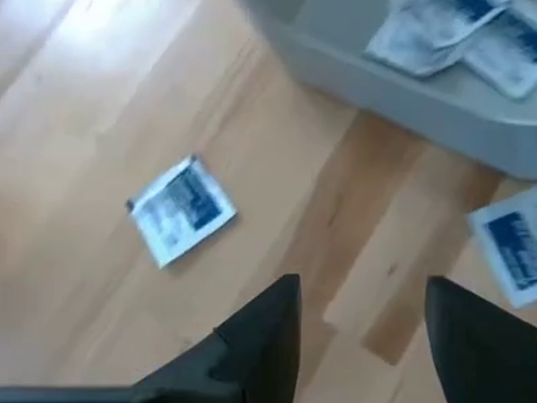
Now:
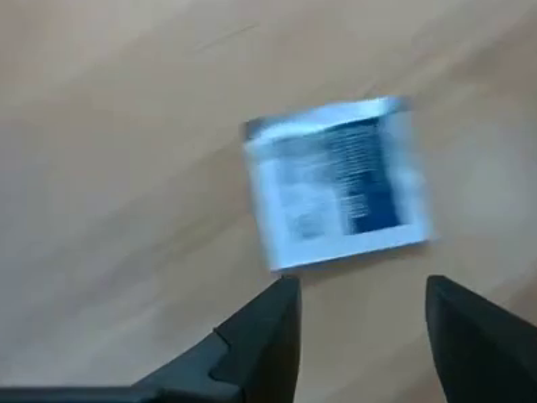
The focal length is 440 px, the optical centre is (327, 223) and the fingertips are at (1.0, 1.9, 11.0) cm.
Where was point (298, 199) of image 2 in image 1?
[164, 227]
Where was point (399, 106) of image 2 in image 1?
[193, 158]
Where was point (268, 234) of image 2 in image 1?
[156, 252]
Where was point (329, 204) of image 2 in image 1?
[180, 222]
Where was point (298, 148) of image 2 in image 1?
[156, 202]
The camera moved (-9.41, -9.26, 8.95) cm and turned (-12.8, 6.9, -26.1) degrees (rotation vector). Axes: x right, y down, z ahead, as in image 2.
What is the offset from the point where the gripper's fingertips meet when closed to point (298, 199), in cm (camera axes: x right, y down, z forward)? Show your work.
Same point in image 1: (164, 227)
Lens distortion: small
With the camera's turn undone = (164, 227) rotated by (12.8, -6.9, 26.1) degrees = (134, 35)
Disparity in x = 134 − 298 = -164 px
Pixels from centre = 134 − 327 = -193 px
Depth = (focal length × move right − pixels from centre × move ahead) / disparity = (440 × (-9.41) − (-193) × 8.95) / (-164) = (-4140.4 − (-1727.35)) / (-164) = -2413.05 / (-164) = 14.7 cm
Right of the camera = (x − centre x) × depth / focal length = (298 − 327) × 14.7 / 440 = -1.0 cm
Down from the camera = (y − centre y) × depth / focal length = (199 − 223) × 14.7 / 440 = -0.8 cm
From the fingertips = (right, down, depth) − fingertips = (-1.0, -0.8, 14.7) − (1.0, 1.9, 11.0) = (-2.0, -2.7, 3.7) cm
Would closing now pinch that exact spot? no
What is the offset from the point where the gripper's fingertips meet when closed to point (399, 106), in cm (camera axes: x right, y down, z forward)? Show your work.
Same point in image 1: (193, 158)
Lens distortion: small
With the camera's turn undone = (193, 158) rotated by (12.8, -6.9, 26.1) degrees = (193, -23)
Disparity in x = 193 − 399 = -206 px
Pixels from centre = 193 − 327 = -134 px
Depth = (focal length × move right − pixels from centre × move ahead) / disparity = (440 × (-9.41) − (-134) × 8.95) / (-206) = (-4140.4 − (-1199.3)) / (-206) = -2941.1 / (-206) = 14.3 cm
Right of the camera = (x − centre x) × depth / focal length = (399 − 327) × 14.3 / 440 = 2.3 cm
Down from the camera = (y − centre y) × depth / focal length = (106 − 223) × 14.3 / 440 = -3.8 cm
From the fingertips = (right, down, depth) − fingertips = (2.3, -3.8, 14.3) − (1.0, 1.9, 11.0) = (1.3, -5.7, 3.3) cm
Would closing now pinch that exact spot? no
